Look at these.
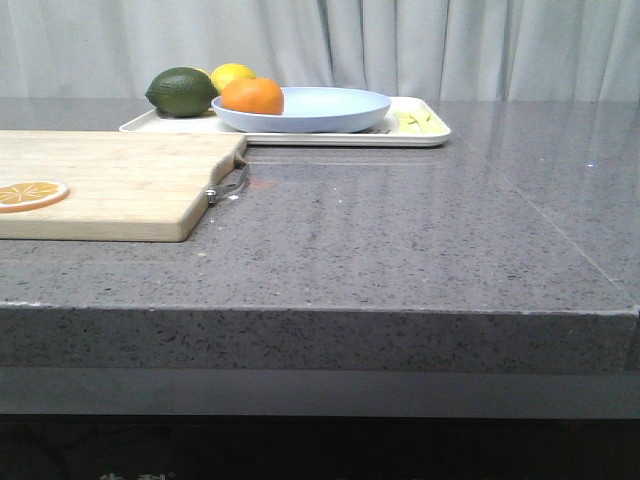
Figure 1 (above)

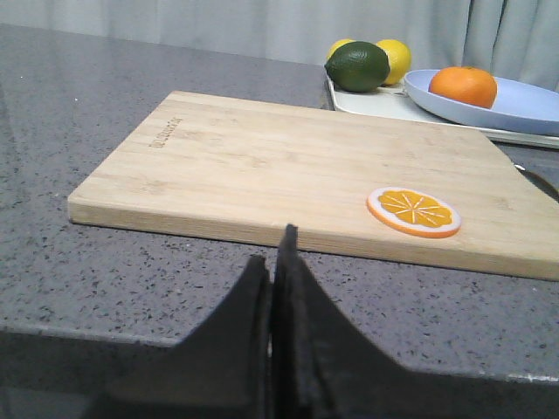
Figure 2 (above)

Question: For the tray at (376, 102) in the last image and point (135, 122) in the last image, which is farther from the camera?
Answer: the tray at (376, 102) in the last image

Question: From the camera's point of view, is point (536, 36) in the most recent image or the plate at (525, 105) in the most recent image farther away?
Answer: point (536, 36) in the most recent image

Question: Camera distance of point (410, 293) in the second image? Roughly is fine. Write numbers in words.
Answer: twenty-three centimetres

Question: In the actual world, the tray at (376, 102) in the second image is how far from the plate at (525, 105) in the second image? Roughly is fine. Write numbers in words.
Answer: twenty-two centimetres

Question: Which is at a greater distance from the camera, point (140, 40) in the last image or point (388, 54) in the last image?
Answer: point (140, 40) in the last image

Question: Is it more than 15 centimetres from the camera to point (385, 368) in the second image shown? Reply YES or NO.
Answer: NO

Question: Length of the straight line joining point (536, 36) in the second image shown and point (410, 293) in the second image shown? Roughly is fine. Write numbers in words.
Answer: sixty-nine centimetres

